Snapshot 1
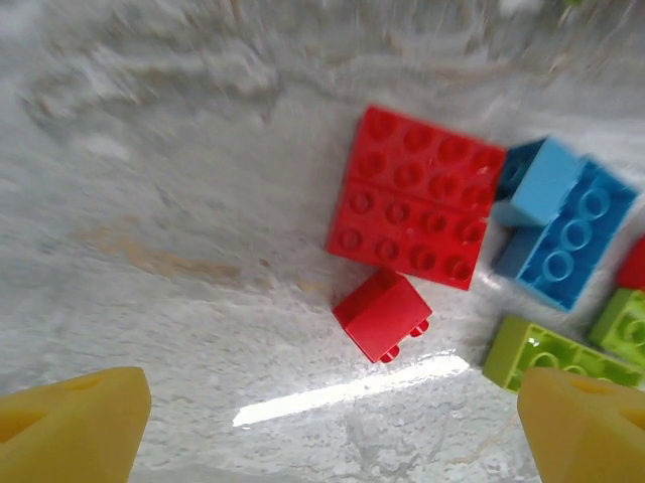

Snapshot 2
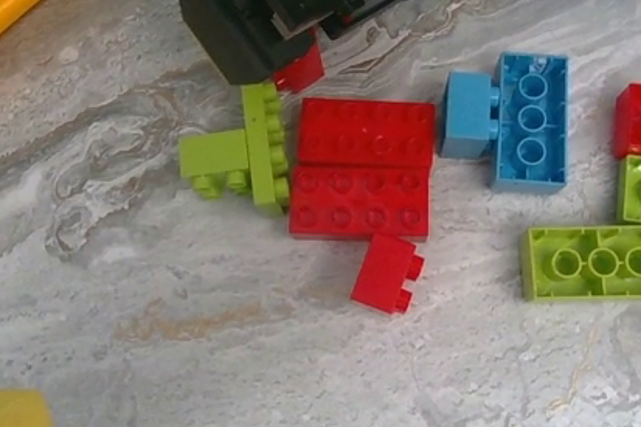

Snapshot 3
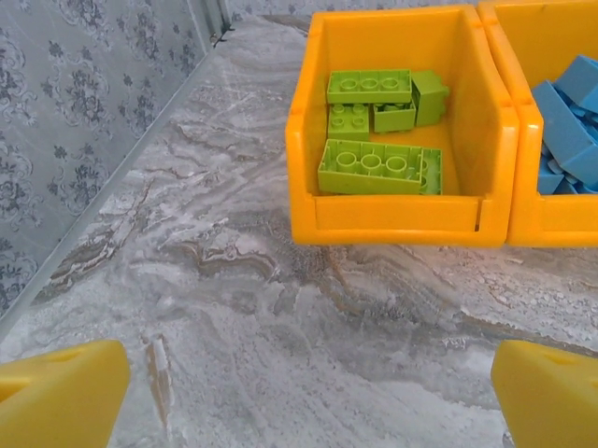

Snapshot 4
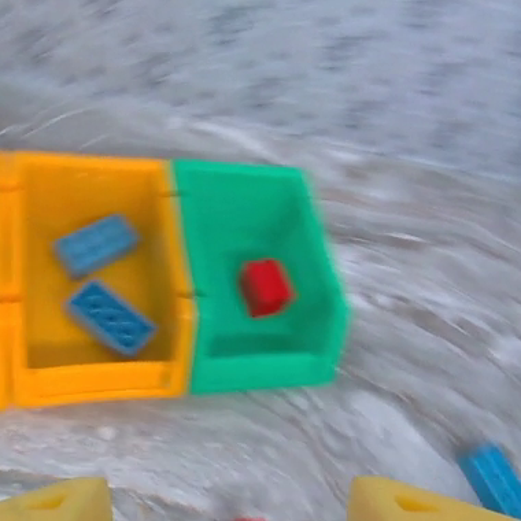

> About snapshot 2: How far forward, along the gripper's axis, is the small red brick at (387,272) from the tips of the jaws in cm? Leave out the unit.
15.2
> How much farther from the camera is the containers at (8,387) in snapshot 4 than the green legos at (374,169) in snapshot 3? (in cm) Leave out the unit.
11.7
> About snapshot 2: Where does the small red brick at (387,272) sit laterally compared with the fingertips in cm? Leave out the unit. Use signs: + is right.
1.6
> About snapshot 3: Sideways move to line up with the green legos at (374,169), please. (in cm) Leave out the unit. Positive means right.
4.1
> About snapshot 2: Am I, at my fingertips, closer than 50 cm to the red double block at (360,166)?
yes
